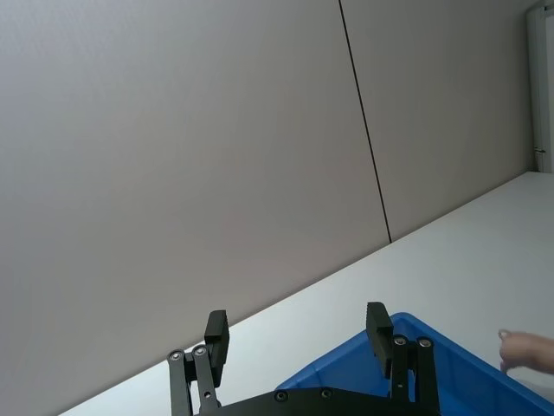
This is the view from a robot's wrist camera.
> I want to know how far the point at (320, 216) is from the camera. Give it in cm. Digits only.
61.5
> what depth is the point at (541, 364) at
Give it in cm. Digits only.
29.5
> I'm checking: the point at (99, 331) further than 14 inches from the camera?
Yes.
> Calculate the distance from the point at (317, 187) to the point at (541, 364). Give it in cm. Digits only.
38.5
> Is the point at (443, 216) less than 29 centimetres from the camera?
No.
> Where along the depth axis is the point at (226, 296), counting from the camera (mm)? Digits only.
570
